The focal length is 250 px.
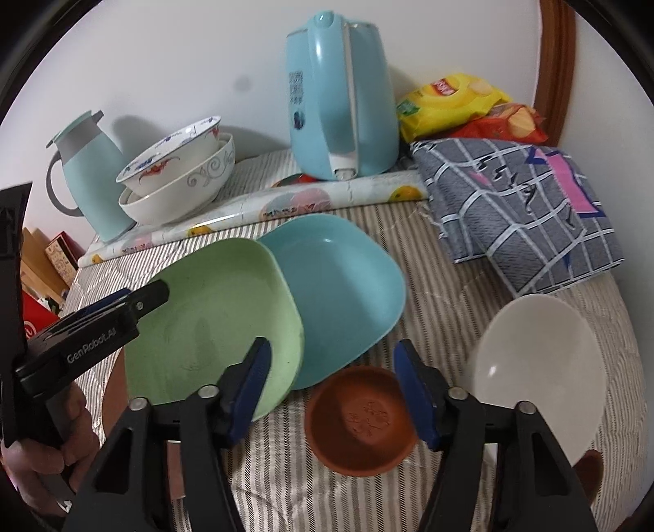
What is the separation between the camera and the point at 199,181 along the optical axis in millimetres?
253

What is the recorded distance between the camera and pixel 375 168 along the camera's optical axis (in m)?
0.28

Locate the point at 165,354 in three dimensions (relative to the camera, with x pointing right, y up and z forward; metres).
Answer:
(-0.134, -0.061, 0.164)

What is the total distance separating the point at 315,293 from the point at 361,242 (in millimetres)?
59

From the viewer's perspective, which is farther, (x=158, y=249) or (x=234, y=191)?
(x=234, y=191)

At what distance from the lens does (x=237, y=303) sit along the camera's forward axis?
18.2 cm

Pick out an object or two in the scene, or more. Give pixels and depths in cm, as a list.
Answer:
- pale round bowl (536, 360): 15.2 cm
- grey checked cloth (519, 209): 19.5 cm
- small brown dish (360, 422): 15.2 cm
- blue plate (339, 287): 21.3 cm

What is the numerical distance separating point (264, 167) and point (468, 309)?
345 millimetres

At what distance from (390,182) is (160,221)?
0.29 meters

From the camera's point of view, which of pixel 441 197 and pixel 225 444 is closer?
pixel 225 444

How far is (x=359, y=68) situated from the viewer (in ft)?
0.63

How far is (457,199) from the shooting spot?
0.19m

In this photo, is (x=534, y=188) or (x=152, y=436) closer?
(x=152, y=436)

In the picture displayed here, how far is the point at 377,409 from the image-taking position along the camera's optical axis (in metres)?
0.15

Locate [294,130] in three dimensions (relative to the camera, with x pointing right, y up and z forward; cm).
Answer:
(-4.5, 18.0, 26.7)

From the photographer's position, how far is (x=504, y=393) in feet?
0.49

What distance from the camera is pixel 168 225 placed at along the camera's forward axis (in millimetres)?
283

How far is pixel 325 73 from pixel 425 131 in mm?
184
